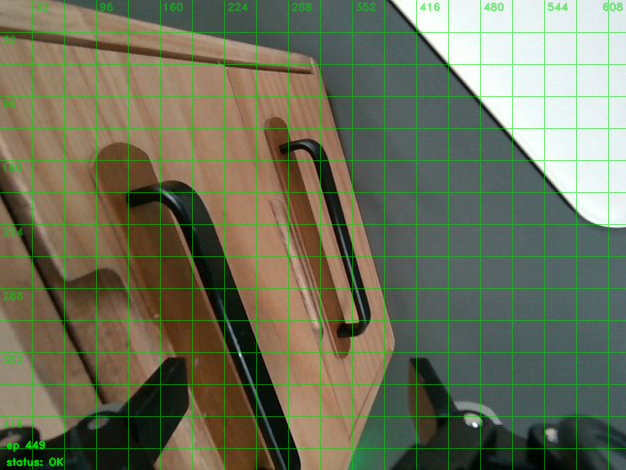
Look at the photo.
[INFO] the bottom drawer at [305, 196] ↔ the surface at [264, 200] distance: 2.1 inches.
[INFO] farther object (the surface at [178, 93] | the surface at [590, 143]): The surface at [590, 143].
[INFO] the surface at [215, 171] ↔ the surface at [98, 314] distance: 4.0 inches.
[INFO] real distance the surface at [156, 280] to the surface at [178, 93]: 4.0 inches.
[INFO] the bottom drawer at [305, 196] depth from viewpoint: 11.9 inches.
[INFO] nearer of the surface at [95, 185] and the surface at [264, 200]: The surface at [95, 185].
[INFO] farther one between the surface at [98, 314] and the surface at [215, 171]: The surface at [215, 171].
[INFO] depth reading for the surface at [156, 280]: 6.4 inches.
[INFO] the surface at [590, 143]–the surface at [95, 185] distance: 14.1 inches.
